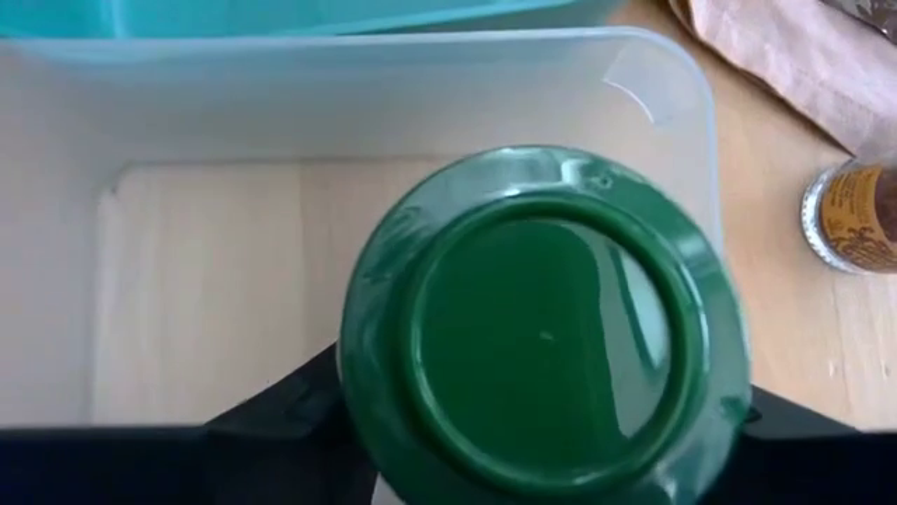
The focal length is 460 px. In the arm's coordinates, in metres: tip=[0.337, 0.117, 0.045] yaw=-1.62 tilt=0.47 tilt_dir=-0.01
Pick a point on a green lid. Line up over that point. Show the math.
Green lid: pixel (540, 316)
Going straight down, the gripper lands at: (492, 329)
Offset right in the image ≈ 0.002 m
Offset up in the image ≈ 0.005 m
Image right, in the arm's axes = (cos(yaw), sin(yaw)) = (cos(-1.62), sin(-1.62)) = (-0.049, -0.999)
Image up, in the arm's axes = (-sin(yaw), cos(yaw)) = (0.999, -0.049)
Move = offset right × image right + offset up × image up = 0.002 × (-0.049, -0.999) + 0.005 × (0.999, -0.049) = (0.005, -0.002) m
Goal = tip + move = (0.337, 0.117) + (0.005, -0.002) = (0.342, 0.115) m
Distance to move = √(0.005² + (-0.002)²) = 0.005 m
Already lined up (within 0.02 m)? 0.005 < 0.02, so yes
